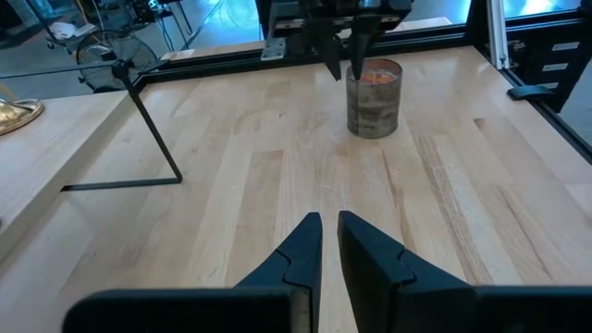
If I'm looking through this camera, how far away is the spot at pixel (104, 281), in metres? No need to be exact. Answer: Around 0.32 metres.
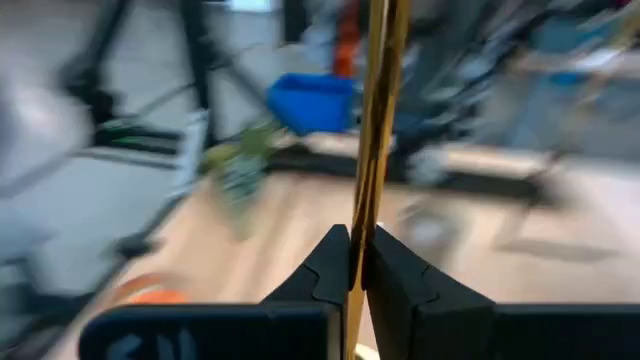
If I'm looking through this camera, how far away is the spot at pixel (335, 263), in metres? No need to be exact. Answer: Around 0.08 metres.
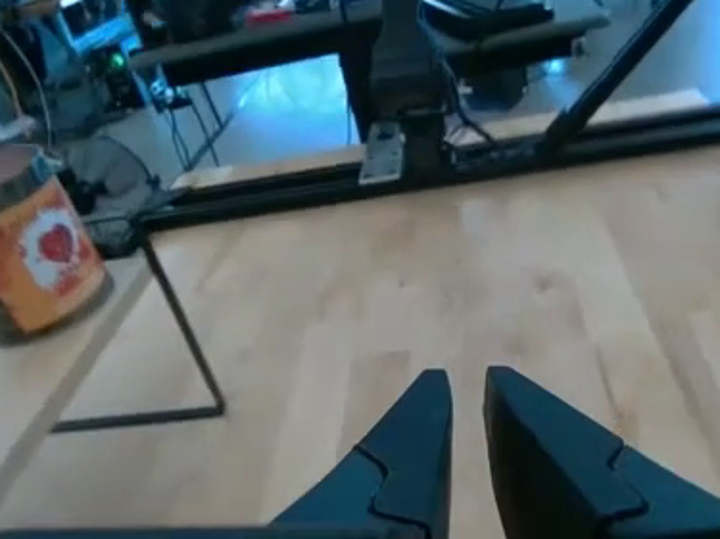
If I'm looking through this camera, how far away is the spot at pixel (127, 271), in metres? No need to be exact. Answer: Around 0.40 metres.
